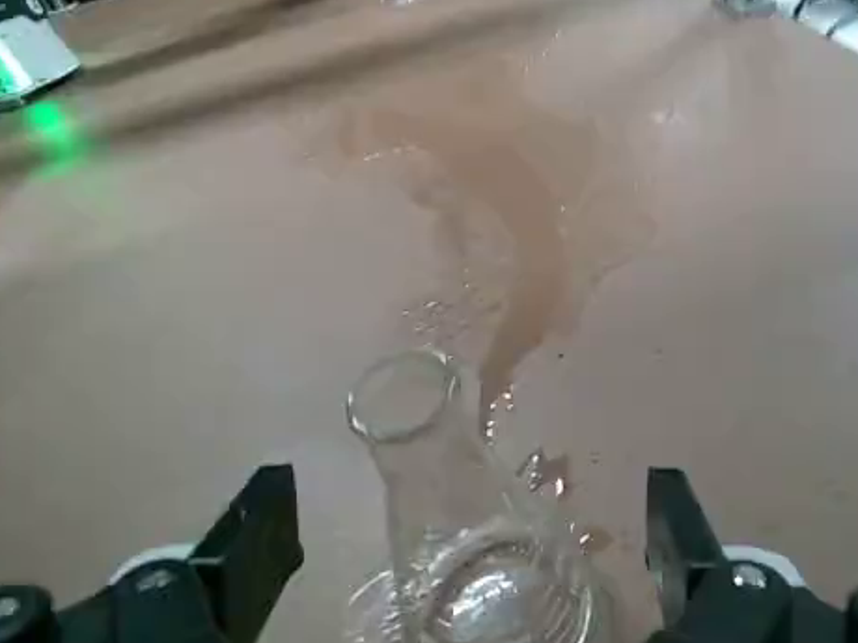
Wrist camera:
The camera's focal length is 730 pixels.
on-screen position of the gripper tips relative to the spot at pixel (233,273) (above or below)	Below.
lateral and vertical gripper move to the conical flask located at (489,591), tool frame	0.003 m to the left; 0.121 m down.
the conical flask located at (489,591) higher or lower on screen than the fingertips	Lower.
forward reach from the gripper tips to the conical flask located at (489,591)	0.145 m.
